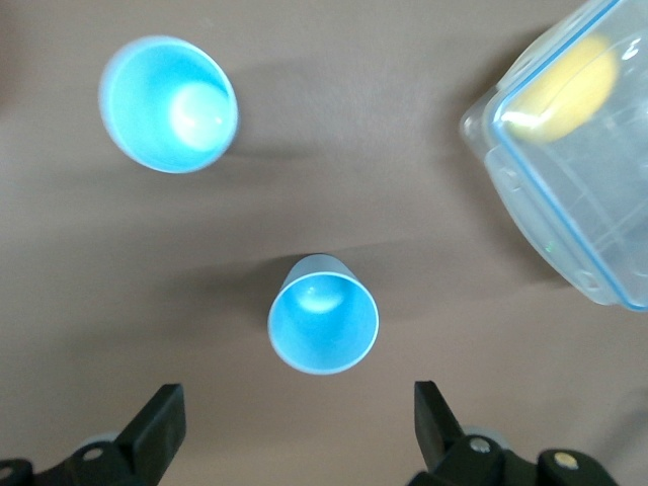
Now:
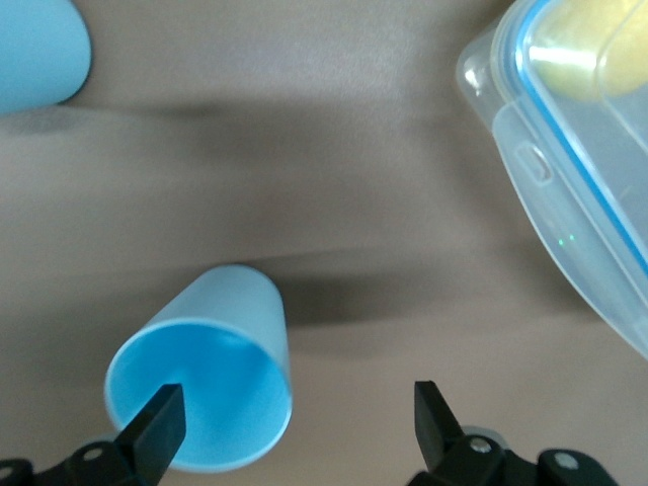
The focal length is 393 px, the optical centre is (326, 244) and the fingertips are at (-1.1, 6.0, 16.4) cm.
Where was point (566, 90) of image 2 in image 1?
[524, 140]
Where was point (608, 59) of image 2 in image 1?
[544, 121]
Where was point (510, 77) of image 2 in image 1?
[493, 133]
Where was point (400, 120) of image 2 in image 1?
[426, 157]
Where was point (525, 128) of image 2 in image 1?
[503, 161]
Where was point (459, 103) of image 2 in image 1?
[462, 147]
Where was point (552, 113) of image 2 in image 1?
[517, 153]
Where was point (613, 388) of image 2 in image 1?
[581, 335]
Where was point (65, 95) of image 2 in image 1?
[225, 149]
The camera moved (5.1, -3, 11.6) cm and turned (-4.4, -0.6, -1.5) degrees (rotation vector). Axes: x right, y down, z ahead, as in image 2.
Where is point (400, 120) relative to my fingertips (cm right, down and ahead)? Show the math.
Match in image 1: (426, 157)
Lens distortion: small
With the camera's turn undone = (426, 157) rotated by (4.4, 0.6, 1.5) degrees = (435, 127)
Shift in x = 435 - 400 = 35 px
Pixels from centre = 435 - 326 = 109 px
Depth = (focal length × move right - pixels from centre × move ahead) / shift = (393 × 5.1 - 109 × 11.6) / 35 = (2004.3 - 1264.4) / 35 = 739.9 / 35 = 21.1 cm
Right of the camera = (x - centre x) × depth / focal length = (400 - 326) × 21.1 / 393 = 4.0 cm
Down from the camera = (y - centre y) × depth / focal length = (120 - 244) × 21.1 / 393 = -6.7 cm
Offset = (right, down, depth) - fingertips = (4.0, -6.7, 21.1) - (-1.1, 6.0, 16.4) = (5.1, -12.7, 4.7) cm
Between the fingers? no
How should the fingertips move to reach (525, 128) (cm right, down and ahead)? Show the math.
Match in image 1: (503, 161)
Lens distortion: small, but the shift is too small to rely on once the turn is undone
Depth ≈ 18.5 cm
Right of the camera = (x - centre x) × depth / focal length = (525 - 326) × 18.5 / 393 = 9.4 cm
Down from the camera = (y - centre y) × depth / focal length = (128 - 244) × 18.5 / 393 = -5.5 cm
Offset = (right, down, depth) - fingertips = (9.4, -5.5, 18.5) - (-1.1, 6.0, 16.4) = (10.5, -11.5, 2.1) cm
Between the fingers? no
